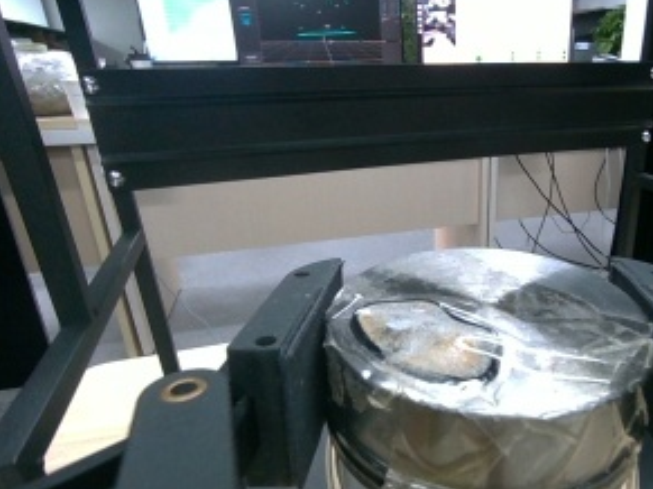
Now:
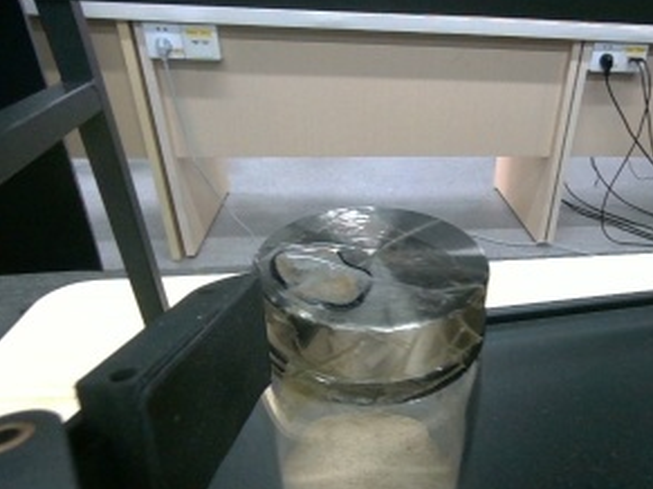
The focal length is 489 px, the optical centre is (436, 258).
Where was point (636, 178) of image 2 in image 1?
[561, 232]
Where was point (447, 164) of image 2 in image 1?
[390, 239]
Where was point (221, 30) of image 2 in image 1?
hidden
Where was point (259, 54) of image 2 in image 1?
hidden
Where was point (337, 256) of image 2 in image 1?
moved
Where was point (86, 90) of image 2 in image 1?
[141, 234]
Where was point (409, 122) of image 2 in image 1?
[348, 206]
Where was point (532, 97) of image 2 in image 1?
[455, 174]
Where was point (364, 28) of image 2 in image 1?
hidden
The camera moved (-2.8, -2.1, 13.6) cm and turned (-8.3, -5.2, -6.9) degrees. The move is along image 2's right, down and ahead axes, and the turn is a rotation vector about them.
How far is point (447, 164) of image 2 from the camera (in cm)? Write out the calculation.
In image 1: (390, 239)
Lens distortion: small
Without the rotation = (390, 239) rotated by (8.3, 5.2, 6.9) degrees = (441, 165)
Parallax in x = 441 - 447 = -6 px, too small to triangulate
Estimated depth ≈ 240.2 cm
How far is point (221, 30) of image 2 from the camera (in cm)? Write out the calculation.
In image 1: hidden, so can't triangulate
Estimated depth ≈ 122.7 cm
